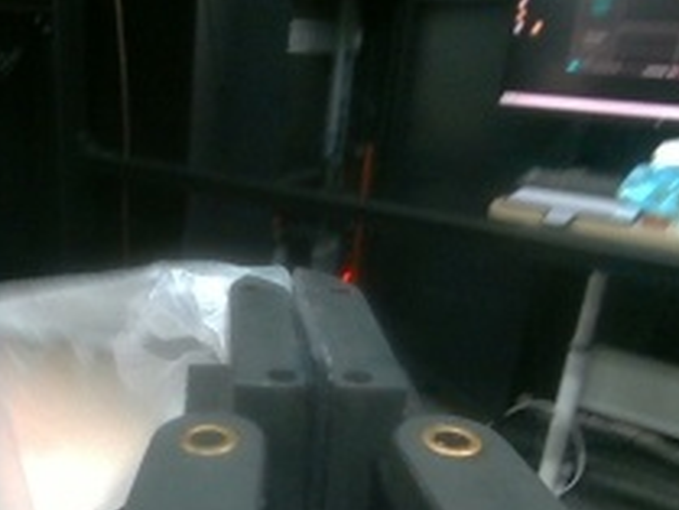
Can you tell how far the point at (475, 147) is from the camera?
Measured from the camera, the point at (475, 147) is 193.3 centimetres away.
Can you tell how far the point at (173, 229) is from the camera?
Measured from the camera, the point at (173, 229) is 145.8 centimetres away.
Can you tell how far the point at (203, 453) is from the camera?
Measured from the camera, the point at (203, 453) is 6.7 centimetres away.
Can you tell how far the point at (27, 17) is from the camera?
Measured from the camera, the point at (27, 17) is 133.7 centimetres away.
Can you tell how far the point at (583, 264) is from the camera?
Measured from the camera, the point at (583, 264) is 101.0 centimetres away.
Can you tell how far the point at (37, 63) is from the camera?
Measured from the camera, the point at (37, 63) is 138.0 centimetres away.
